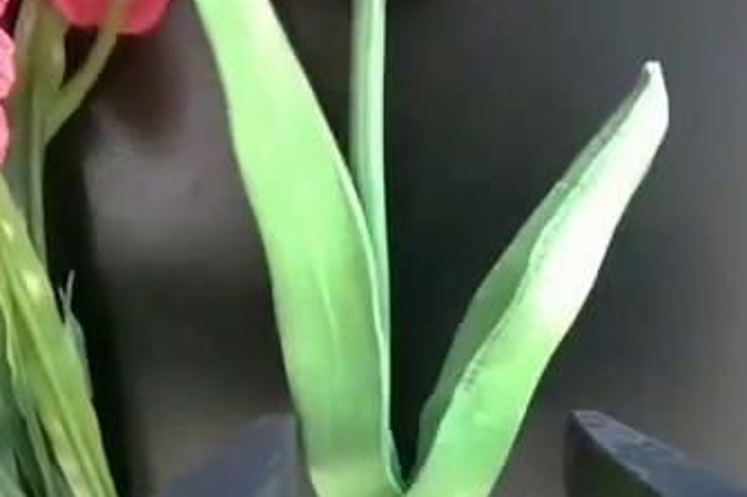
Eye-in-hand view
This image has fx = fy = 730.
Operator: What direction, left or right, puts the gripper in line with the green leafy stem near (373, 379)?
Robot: Left.
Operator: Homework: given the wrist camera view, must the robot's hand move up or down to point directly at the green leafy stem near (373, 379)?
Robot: Up.
